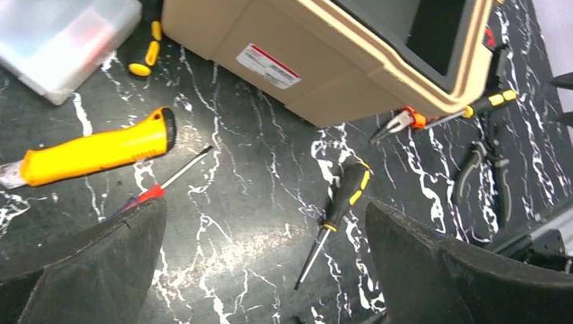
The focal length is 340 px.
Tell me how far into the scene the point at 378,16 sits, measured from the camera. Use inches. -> Approx. 11.1 in.
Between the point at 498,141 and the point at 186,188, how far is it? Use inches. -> Approx. 18.9 in.
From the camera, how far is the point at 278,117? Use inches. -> Approx. 14.7 in.
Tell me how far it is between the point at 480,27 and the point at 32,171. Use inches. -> Approx. 14.1 in.
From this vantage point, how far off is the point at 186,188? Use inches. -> Approx. 12.6 in.
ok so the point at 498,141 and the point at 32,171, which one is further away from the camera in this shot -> The point at 498,141.
